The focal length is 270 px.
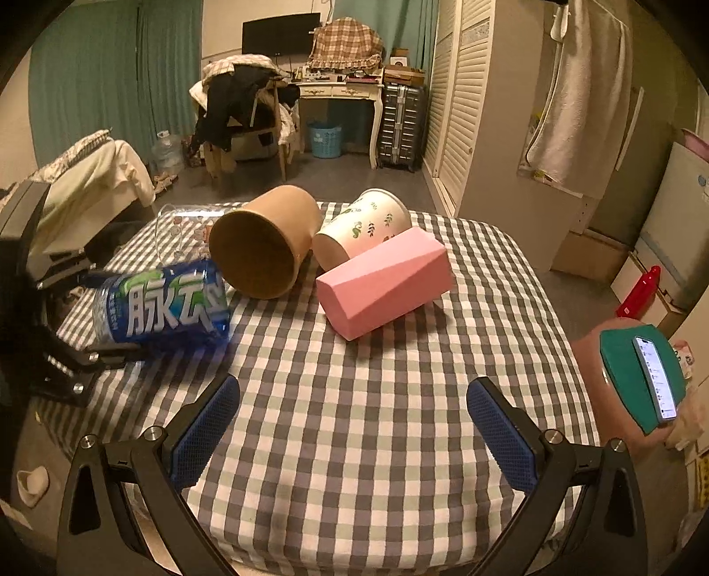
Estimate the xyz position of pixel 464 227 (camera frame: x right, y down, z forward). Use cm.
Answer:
(15.2, -9.6, 34.8)

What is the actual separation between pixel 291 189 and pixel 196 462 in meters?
0.24

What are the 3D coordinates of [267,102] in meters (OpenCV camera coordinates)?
(-0.525, -1.175, 1.278)

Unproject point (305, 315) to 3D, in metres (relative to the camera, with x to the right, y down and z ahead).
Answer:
(-0.041, 0.016, 0.229)

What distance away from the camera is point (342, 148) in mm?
2228

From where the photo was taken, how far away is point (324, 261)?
0.25m

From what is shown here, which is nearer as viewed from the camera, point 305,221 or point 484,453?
point 484,453

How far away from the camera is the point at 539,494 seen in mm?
40

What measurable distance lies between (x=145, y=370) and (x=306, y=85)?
219.4 cm

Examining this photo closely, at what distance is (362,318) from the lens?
18.8 cm

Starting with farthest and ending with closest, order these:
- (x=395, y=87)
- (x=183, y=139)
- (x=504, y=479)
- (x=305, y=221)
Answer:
1. (x=183, y=139)
2. (x=395, y=87)
3. (x=305, y=221)
4. (x=504, y=479)

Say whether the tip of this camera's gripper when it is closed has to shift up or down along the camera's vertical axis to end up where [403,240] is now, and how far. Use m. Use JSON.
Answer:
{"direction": "up", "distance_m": 0.081}

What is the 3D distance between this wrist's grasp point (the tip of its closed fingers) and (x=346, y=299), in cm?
6.4

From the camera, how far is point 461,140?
3.775 feet

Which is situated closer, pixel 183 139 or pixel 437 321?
pixel 437 321

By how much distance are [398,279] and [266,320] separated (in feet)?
0.38

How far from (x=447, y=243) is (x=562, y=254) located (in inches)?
50.42

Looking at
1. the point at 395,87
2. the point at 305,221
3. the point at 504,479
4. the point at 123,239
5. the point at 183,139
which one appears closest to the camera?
the point at 504,479

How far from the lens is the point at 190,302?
165 mm

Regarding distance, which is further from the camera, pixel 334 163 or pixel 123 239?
pixel 334 163

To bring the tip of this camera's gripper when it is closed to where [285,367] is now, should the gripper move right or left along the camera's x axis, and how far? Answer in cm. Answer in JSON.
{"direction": "left", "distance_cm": 5.2}

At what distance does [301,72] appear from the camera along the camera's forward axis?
1.68 meters

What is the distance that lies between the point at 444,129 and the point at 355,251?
167.4 cm

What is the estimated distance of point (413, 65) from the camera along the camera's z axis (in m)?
1.66

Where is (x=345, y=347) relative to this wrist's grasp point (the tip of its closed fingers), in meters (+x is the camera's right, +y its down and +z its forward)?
(-0.008, 0.002, 0.078)

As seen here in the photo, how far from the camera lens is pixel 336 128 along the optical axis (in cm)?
199.4

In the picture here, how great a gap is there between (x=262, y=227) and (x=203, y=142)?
1643 mm
